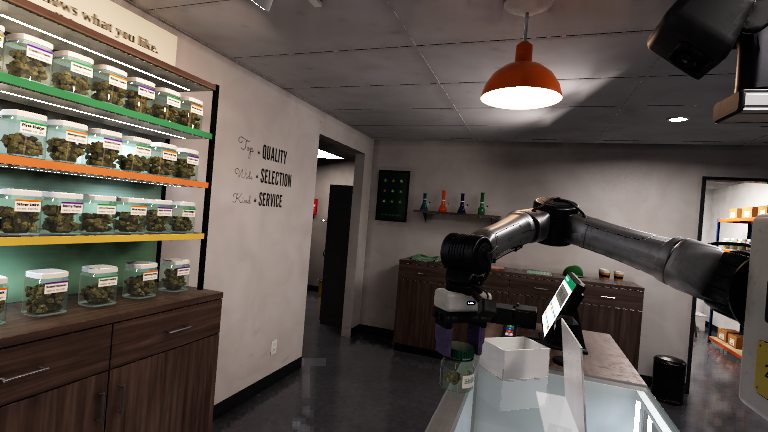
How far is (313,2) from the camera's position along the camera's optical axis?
5.866 ft

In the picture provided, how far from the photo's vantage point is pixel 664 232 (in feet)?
13.15

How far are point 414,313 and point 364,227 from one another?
3.990 ft

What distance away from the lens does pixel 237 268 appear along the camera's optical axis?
2860 mm

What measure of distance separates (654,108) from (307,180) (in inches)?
107.97

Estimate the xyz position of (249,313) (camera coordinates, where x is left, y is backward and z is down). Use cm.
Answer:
(98.7, -302.2, 71.5)

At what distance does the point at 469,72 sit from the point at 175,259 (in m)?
1.97

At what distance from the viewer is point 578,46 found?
2056mm

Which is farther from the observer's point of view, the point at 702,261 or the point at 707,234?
the point at 707,234

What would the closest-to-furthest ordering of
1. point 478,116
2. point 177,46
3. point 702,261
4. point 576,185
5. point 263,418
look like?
point 702,261 → point 177,46 → point 263,418 → point 478,116 → point 576,185

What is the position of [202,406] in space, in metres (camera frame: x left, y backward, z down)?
(0.894, -2.029, 0.938)

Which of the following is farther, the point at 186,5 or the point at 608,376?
the point at 186,5

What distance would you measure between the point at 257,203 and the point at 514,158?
283.0cm

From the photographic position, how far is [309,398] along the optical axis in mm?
3185

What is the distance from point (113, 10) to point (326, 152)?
448.5cm

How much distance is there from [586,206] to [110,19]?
416.5 centimetres

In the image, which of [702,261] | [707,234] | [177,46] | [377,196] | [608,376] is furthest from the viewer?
[707,234]

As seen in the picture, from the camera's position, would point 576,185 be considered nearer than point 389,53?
No

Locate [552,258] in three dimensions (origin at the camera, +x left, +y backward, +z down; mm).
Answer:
(-1775, -4341, 448)

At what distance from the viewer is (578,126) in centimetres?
360.8

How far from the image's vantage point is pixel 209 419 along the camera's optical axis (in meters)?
2.08

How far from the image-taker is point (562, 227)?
92.3 centimetres

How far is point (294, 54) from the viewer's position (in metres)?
2.46
